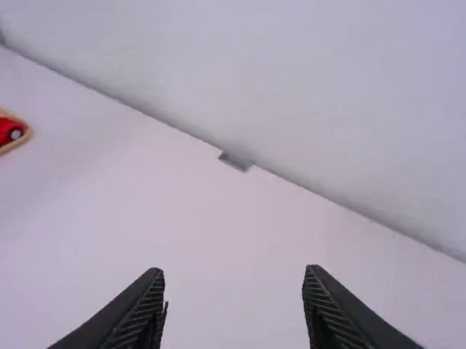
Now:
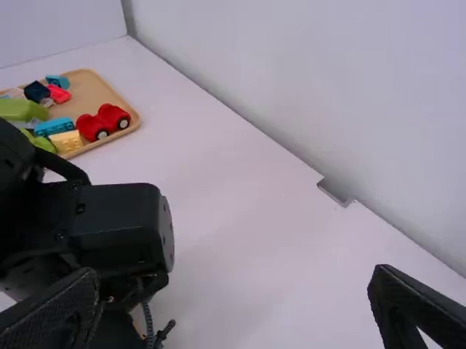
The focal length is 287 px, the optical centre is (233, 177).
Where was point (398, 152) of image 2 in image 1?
[274, 116]
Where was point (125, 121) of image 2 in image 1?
[17, 132]
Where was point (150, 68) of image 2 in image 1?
[31, 76]
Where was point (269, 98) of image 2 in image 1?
[161, 89]
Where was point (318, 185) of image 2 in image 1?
[219, 158]
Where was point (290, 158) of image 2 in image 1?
[191, 140]
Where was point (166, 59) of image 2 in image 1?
[48, 66]
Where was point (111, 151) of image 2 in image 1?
[3, 164]
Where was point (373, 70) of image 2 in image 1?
[239, 51]
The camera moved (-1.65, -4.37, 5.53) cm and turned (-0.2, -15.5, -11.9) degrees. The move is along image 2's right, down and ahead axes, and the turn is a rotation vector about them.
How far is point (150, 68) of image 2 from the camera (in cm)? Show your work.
Match in image 1: (31, 76)
Lens distortion: small
Without the rotation = (31, 76) rotated by (0.2, 15.5, 11.9) degrees = (151, 60)
Parallax in y = 60 - 68 = -8 px, too small to triangulate
Estimated depth ≈ 73.0 cm
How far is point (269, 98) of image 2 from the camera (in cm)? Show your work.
Match in image 1: (161, 89)
Lens distortion: small
Without the rotation = (161, 89) rotated by (0.2, 15.5, 11.9) degrees = (259, 85)
Parallax in y = 85 - 98 = -13 px
Pixels from centre = 85 - 177 = -92 px
Depth = (focal length × move down - pixels from centre × move ahead) / parallax = (287 × (-4.37) - (-92) × 5.53) / (-13) = (-1254.19 - (-508.76)) / (-13) = -745.43 / (-13) = 57.3 cm
